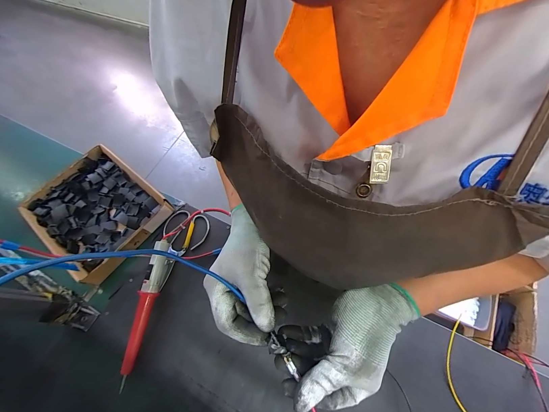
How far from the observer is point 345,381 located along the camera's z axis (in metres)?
0.234

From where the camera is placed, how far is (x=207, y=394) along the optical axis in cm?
46.7

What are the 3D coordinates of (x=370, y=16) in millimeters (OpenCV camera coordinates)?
(51, -101, 132)

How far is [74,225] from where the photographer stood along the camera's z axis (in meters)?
0.639

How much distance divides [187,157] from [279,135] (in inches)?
70.93

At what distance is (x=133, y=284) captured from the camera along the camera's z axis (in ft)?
1.886

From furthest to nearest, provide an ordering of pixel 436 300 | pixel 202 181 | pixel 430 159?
pixel 202 181
pixel 436 300
pixel 430 159

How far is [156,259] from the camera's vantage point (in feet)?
1.764

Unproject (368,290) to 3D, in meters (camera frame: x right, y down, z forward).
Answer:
(0.097, 0.088, 0.256)

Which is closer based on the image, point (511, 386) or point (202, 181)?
point (511, 386)

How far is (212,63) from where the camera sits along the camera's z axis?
0.182 meters

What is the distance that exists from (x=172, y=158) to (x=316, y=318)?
65.07 inches

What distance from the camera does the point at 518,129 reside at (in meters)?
0.123

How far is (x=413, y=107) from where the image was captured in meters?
0.126

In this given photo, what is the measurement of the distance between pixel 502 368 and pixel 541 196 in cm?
53.5

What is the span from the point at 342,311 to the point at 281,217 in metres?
0.139

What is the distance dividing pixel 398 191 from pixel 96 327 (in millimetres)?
659

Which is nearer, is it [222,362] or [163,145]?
[222,362]

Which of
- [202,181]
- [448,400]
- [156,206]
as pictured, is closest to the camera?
[448,400]

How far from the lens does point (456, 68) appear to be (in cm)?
11.3

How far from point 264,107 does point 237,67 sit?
0.033 meters

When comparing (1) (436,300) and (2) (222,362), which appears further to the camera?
(2) (222,362)

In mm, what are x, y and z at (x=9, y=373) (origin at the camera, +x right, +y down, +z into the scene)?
(-483, 305, 450)
